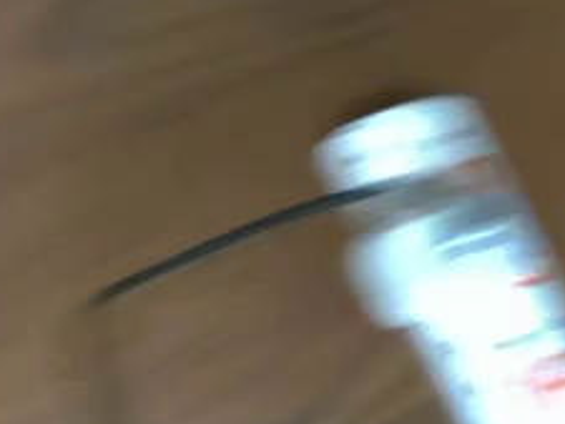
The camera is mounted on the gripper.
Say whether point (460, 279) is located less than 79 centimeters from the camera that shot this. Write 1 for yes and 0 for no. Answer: 1
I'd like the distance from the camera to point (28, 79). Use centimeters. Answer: About 45.7 centimeters.
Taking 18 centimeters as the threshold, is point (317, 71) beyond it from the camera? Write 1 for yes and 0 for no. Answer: 1
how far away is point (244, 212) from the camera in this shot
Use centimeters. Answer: About 44.1 centimeters.
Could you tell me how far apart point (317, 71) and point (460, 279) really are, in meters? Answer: About 0.148 meters.
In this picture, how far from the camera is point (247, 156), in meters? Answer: About 0.446 meters.
